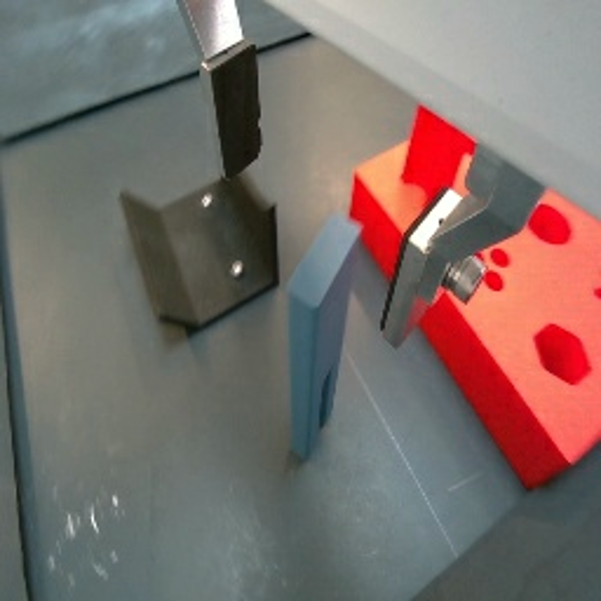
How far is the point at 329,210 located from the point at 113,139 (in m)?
0.266

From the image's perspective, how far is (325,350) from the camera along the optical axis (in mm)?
188

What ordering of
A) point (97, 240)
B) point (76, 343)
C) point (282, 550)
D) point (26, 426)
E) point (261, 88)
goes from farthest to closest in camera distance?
point (261, 88) → point (97, 240) → point (76, 343) → point (26, 426) → point (282, 550)

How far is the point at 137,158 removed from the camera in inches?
16.37

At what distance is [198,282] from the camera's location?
331 millimetres

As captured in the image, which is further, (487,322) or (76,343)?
(76,343)

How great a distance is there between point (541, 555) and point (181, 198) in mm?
363

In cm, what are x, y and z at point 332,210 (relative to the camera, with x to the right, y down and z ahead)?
(4.0, -7.0, 37.9)

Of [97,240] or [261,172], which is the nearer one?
[97,240]

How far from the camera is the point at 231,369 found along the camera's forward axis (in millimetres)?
301

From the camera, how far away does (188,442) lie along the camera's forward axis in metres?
0.275

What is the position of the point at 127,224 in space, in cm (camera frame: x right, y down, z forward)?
(-14.7, -5.1, 32.4)

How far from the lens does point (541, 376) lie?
242 mm

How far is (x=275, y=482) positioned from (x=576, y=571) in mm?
180

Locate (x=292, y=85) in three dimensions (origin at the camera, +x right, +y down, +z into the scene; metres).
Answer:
(-0.002, -0.211, 0.477)

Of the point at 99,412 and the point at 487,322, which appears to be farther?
the point at 99,412

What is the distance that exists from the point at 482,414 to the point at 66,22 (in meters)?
0.543

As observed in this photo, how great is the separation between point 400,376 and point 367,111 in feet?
0.891

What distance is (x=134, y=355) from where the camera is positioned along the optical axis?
307mm

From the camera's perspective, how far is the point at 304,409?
0.214m

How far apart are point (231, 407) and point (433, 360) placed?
16.8 cm

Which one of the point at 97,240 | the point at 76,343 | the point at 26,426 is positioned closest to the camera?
the point at 26,426

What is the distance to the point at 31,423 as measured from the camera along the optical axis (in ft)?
0.922
